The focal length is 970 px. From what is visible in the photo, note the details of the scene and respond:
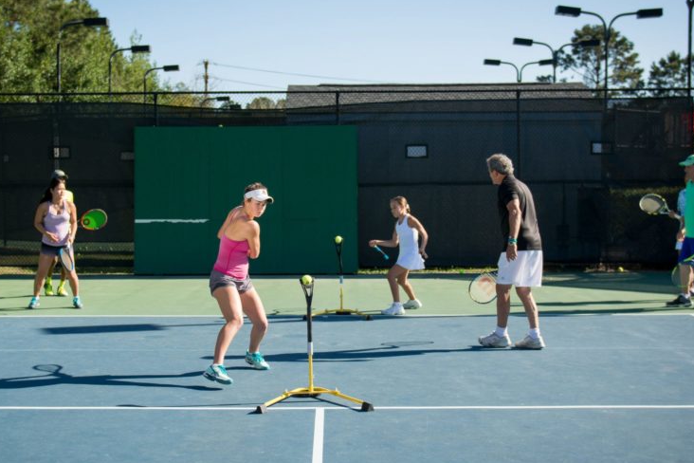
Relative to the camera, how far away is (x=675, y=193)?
18958 millimetres

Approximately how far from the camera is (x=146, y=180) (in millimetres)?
18202

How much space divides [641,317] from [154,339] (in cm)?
612

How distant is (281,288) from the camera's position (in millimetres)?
16041

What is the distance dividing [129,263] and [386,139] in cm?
552

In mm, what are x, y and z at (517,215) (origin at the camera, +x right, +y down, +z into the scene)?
(1662, -151, 9581)

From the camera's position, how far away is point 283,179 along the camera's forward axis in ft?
60.0

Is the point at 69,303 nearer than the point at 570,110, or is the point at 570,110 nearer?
the point at 69,303

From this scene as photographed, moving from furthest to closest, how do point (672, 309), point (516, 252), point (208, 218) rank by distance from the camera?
1. point (208, 218)
2. point (672, 309)
3. point (516, 252)

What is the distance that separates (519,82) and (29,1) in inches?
1164

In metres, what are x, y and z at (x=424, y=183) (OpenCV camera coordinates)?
(1.49, -0.92, 18.83)

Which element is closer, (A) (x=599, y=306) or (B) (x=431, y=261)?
(A) (x=599, y=306)

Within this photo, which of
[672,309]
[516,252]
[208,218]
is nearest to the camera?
[516,252]

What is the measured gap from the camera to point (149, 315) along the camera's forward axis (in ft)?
41.4

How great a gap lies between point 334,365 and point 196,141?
9983 millimetres

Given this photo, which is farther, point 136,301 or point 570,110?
point 570,110

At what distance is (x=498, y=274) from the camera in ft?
32.5

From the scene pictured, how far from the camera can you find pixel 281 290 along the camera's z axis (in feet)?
51.7

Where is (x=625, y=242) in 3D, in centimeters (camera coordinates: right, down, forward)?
(536, 22, 1897)

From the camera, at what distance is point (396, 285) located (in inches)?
497

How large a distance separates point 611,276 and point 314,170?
5789 millimetres

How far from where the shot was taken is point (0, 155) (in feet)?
60.1

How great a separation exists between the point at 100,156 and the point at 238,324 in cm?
1124
